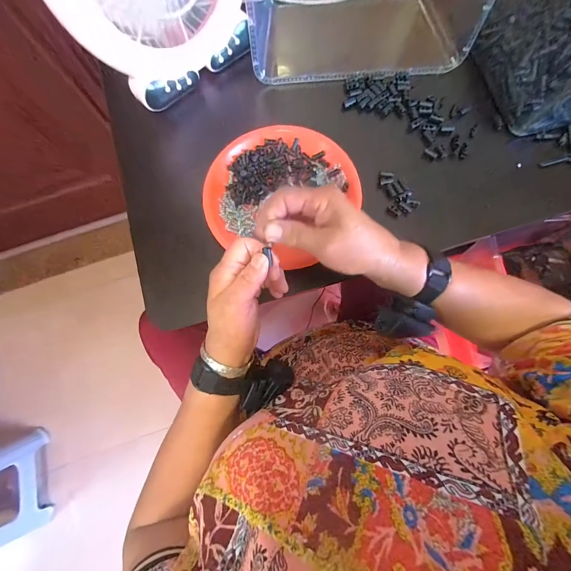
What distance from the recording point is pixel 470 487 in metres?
0.16

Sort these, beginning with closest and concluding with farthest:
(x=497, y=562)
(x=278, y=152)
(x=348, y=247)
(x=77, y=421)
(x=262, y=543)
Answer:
(x=497, y=562)
(x=262, y=543)
(x=348, y=247)
(x=278, y=152)
(x=77, y=421)

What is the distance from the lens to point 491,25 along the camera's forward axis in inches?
16.13

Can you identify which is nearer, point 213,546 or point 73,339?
point 213,546

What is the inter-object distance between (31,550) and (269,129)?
2.12 m

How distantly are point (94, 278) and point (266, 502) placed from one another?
52.22 inches

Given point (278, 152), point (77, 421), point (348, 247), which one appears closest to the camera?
point (348, 247)

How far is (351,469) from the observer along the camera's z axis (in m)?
0.19

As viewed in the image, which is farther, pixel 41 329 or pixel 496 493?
pixel 41 329

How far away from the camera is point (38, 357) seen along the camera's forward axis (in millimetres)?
1176

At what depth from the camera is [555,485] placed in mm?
146

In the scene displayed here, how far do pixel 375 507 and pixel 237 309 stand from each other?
0.547 feet

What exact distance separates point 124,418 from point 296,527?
1508 millimetres

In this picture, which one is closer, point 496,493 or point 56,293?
point 496,493

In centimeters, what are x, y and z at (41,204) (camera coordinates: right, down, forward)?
(-105.0, -34.8, 120.7)

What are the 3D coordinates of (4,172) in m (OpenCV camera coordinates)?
(-1.028, -0.415, 1.027)

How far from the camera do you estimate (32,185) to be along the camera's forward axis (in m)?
1.14

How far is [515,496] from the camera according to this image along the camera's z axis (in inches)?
5.72

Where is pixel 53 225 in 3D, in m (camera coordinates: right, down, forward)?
(-1.065, -0.277, 1.288)

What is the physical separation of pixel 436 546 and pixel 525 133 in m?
0.50

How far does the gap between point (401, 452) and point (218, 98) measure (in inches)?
20.83

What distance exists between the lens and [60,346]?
3.880 feet

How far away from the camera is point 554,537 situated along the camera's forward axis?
0.13 metres
